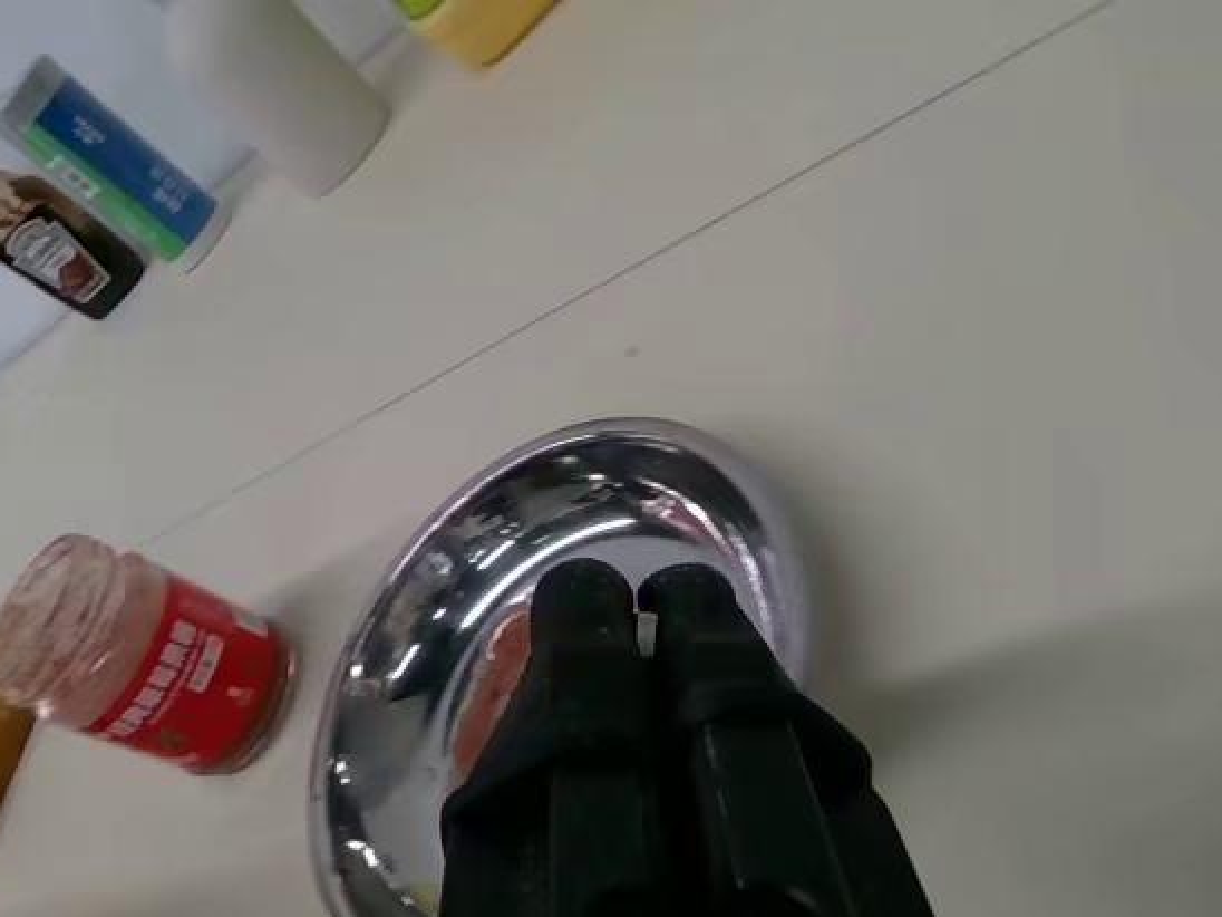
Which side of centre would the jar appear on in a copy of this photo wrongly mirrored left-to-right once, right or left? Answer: right
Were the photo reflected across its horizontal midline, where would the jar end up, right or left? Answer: left
